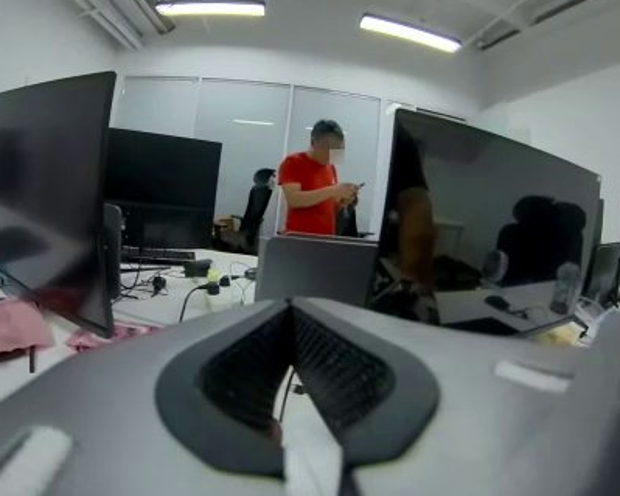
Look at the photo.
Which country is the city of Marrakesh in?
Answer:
Morocco
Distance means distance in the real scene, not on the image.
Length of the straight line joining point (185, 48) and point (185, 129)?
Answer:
1.13 m
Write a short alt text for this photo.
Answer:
A wide-angle view across a cluttered office desk with several screens, and a person standing behind it.
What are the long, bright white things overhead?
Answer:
They are ceiling lights.
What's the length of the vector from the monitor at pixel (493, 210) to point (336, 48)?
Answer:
3.08 m
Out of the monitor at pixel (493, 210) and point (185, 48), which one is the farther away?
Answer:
point (185, 48)
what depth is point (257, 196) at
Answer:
1.88 m
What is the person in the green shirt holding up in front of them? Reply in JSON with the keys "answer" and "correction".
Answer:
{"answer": "a small handheld device that looks like a phone", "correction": "The shirt is red, not green."}
